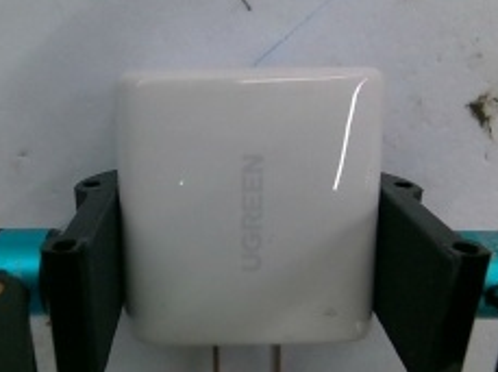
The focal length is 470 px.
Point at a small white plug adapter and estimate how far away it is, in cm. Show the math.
Location: (249, 144)
Edge pixels: (250, 70), (250, 342)
Size in pixels = 342 - 70 = 272 px
True size ≈ 4.6 cm
Distance = focal length * true size / size in pixels = 470 * 4.6 / 272 = 7.9 cm
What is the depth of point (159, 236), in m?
0.079
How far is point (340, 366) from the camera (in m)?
0.111
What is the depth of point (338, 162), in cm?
7.6
